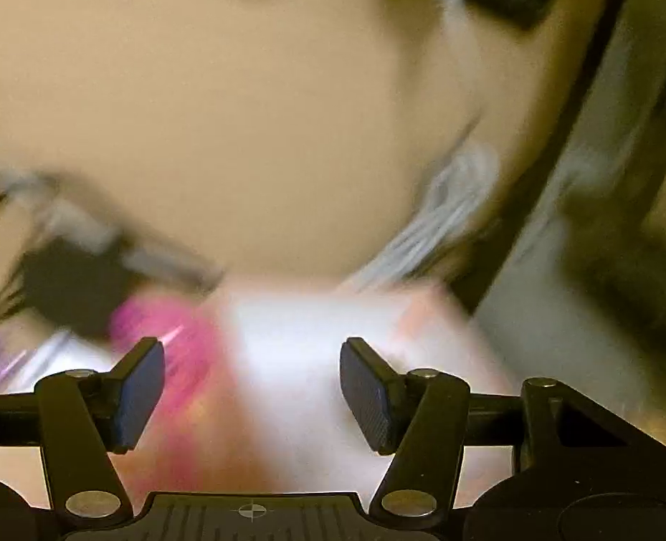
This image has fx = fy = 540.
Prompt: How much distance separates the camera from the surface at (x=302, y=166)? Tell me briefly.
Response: From the viewpoint of this photo, the surface at (x=302, y=166) is 408 millimeters away.

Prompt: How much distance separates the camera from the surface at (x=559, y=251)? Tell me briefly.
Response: From the viewpoint of this photo, the surface at (x=559, y=251) is 379 millimeters away.

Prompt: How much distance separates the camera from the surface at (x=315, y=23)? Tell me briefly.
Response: From the viewpoint of this photo, the surface at (x=315, y=23) is 343 millimeters away.

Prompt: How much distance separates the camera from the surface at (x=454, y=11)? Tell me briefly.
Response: From the viewpoint of this photo, the surface at (x=454, y=11) is 374 millimeters away.

